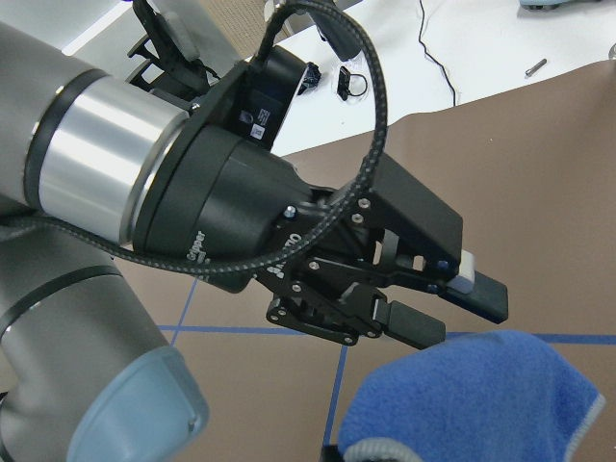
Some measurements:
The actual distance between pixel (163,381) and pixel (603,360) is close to 17.2 inches.
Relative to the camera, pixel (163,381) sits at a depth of 10.0 inches.
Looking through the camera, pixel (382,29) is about 48.8 inches away.
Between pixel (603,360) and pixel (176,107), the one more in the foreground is pixel (176,107).
